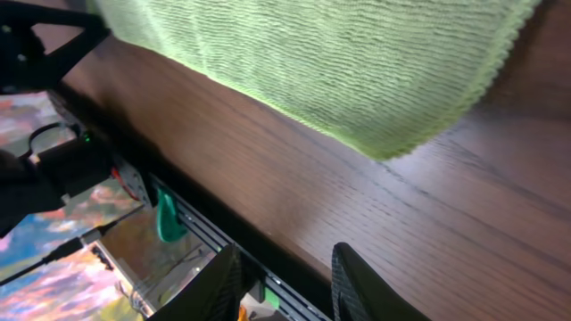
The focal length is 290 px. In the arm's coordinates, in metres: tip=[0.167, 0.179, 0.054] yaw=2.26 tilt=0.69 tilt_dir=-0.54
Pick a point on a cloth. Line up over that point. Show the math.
Cloth: at (373, 68)
Where the gripper would land: (373, 161)
Gap right in the image ≈ -0.009 m
Gap up in the image ≈ 0.045 m
Image right, in the arm's axes = (cos(yaw), sin(yaw)) = (cos(2.26), sin(2.26)) = (-0.636, 0.772)
Image up, in the arm's axes = (-sin(yaw), cos(yaw)) = (-0.772, -0.636)
Move = gap right × image right + gap up × image up = -0.009 × (-0.636, 0.772) + 0.045 × (-0.772, -0.636) = (-0.029, -0.036) m
Goal = tip + move = (0.167, 0.179) + (-0.029, -0.036) = (0.138, 0.143) m
Length of the move = √((-0.029)² + (-0.036)²) = 0.046 m
Lined up already (within 0.02 m)? 0.046 ≥ 0.02, so no
